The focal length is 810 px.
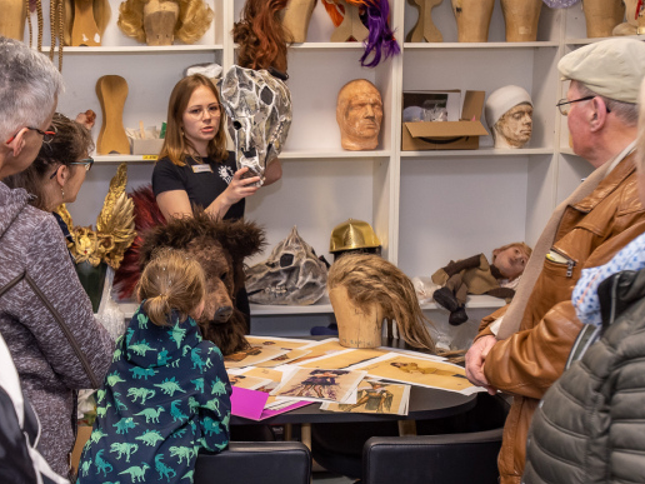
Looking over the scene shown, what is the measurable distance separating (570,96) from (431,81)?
229 centimetres

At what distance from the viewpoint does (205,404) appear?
72.3 inches

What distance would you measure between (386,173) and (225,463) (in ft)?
7.47

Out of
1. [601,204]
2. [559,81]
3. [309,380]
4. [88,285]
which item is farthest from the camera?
[559,81]

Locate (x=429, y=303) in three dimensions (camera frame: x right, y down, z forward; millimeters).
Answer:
(524, 300, 4023)

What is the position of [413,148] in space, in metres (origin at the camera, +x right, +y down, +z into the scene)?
(0.43, -0.45, 3.90)

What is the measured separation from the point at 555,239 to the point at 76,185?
132 centimetres

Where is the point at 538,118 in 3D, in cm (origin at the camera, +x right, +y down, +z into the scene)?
(110, -64, 418)

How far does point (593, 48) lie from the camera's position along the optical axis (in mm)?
1964

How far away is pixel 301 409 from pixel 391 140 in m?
2.04

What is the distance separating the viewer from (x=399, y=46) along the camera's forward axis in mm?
3735

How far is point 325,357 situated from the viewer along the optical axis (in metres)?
2.49

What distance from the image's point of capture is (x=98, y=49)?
3619 millimetres

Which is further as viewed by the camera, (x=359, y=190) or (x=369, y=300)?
(x=359, y=190)

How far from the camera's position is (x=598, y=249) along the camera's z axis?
5.53 ft

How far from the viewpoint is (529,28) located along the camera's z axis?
3935mm

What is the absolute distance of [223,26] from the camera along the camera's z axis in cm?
367

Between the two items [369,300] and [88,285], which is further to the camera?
[88,285]

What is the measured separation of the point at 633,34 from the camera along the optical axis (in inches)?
131

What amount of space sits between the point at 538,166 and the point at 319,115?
46.3 inches

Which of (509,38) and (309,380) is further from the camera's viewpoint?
(509,38)

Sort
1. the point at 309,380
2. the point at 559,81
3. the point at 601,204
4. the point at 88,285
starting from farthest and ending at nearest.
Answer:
the point at 559,81
the point at 88,285
the point at 309,380
the point at 601,204

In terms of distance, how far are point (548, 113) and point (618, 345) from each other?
122 inches
